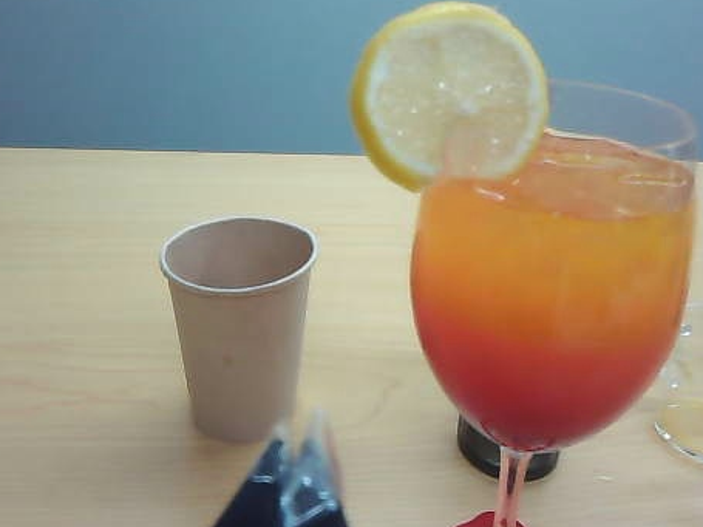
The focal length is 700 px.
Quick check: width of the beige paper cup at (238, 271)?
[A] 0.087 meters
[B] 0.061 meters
B
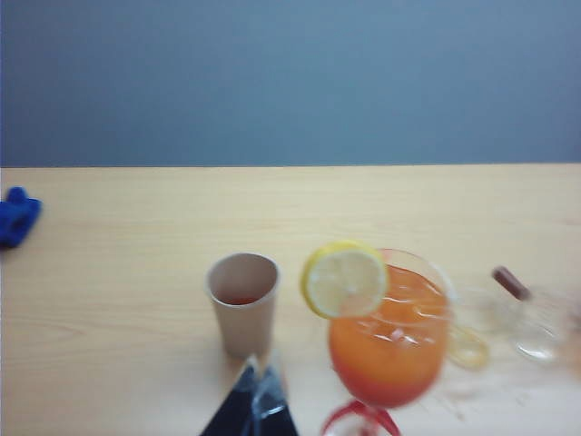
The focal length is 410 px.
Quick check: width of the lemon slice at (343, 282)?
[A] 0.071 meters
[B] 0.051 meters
B
